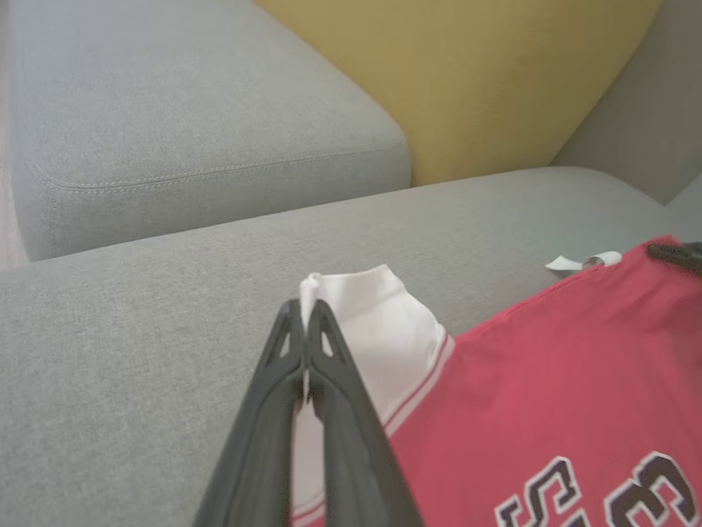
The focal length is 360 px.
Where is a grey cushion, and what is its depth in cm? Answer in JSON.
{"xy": [191, 125], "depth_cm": 44.2}
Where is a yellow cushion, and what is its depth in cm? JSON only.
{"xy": [488, 72], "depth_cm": 50.2}
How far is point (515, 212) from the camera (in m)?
0.41
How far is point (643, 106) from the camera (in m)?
0.58
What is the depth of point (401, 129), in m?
0.61
